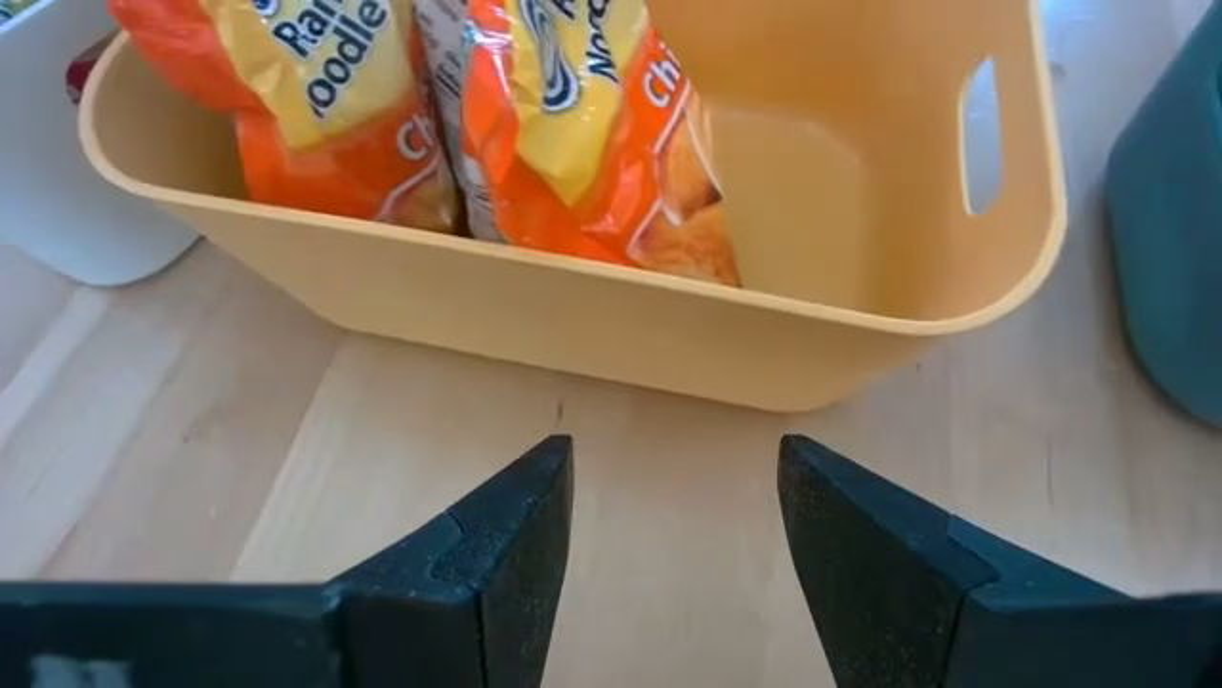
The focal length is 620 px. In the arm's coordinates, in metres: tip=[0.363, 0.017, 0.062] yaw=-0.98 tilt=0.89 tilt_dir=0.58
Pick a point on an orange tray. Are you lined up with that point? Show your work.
Orange tray: at (575, 335)
Spot straight below the gripper: (651, 547)
Gap right in the image ≈ -0.020 m
Gap up in the image ≈ 0.039 m
Image right, in the arm's axes = (cos(yaw), sin(yaw)) = (cos(-0.98), sin(-0.98)) = (0.557, -0.830)
Image up, in the arm's axes = (-sin(yaw), cos(yaw)) = (0.830, 0.557)
Move = gap right × image right + gap up × image up = -0.020 × (0.557, -0.830) + 0.039 × (0.830, 0.557) = (0.021, 0.038) m
New position = tip + move = (0.363, 0.017) + (0.021, 0.038) = (0.384, 0.055) m
Distance to move = √(0.021² + 0.038²) = 0.043 m
Lined up (within 0.02 m)? 0.043 ≥ 0.02, so no
